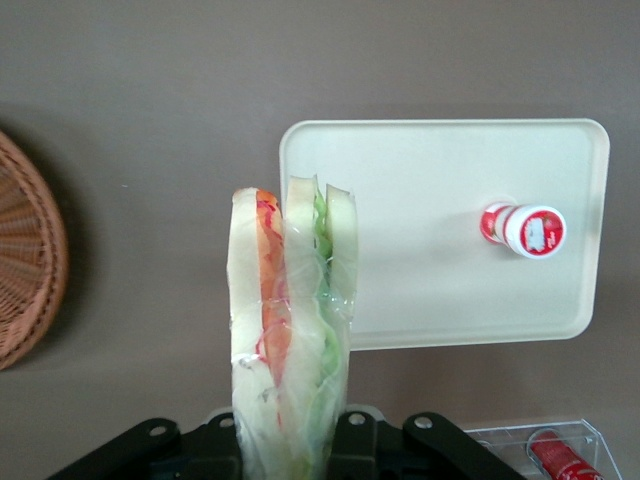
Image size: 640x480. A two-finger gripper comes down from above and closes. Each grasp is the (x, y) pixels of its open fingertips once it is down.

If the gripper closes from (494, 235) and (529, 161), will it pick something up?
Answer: No

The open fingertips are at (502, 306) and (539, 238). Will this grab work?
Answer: No

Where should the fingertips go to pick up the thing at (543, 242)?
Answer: [[512, 262], [533, 194]]

